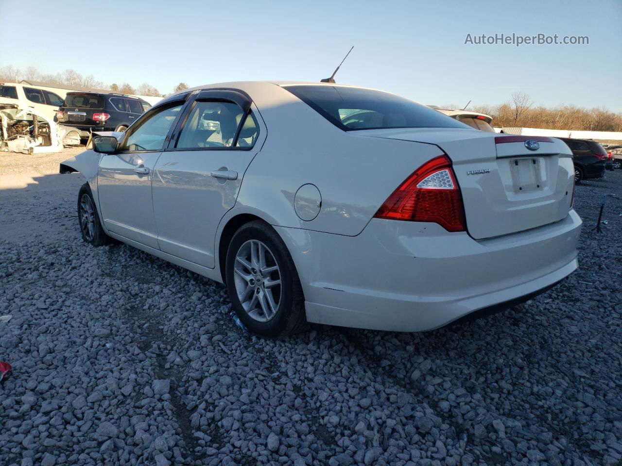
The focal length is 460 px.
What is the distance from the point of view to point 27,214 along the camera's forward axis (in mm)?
6582

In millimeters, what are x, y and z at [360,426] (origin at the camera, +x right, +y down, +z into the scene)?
(231, 900, 2123)

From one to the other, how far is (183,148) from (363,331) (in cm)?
188

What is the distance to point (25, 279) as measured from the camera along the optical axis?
13.1ft

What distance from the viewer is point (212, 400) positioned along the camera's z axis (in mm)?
2324

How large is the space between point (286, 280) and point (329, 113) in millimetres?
1028

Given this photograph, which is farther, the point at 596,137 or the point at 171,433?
the point at 596,137

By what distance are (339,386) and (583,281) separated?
289cm

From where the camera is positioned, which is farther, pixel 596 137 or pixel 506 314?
pixel 596 137

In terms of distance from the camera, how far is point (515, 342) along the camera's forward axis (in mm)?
2928

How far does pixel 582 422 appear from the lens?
2180mm

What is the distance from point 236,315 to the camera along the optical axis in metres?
3.15

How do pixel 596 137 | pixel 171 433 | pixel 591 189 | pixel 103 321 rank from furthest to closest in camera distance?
pixel 596 137 → pixel 591 189 → pixel 103 321 → pixel 171 433

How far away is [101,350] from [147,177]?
1.48 m

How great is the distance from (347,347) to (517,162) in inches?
57.0

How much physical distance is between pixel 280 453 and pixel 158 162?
2.46m

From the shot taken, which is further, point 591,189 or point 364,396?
point 591,189

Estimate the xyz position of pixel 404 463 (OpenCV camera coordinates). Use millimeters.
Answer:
(389, 965, 1911)

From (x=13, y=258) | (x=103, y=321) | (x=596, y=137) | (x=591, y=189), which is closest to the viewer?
(x=103, y=321)

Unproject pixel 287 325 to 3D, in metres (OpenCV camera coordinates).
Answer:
(-0.14, 0.54, 2.69)

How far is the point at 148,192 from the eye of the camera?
371 centimetres

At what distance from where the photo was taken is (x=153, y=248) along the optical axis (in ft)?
12.5

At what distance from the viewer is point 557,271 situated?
8.61 feet
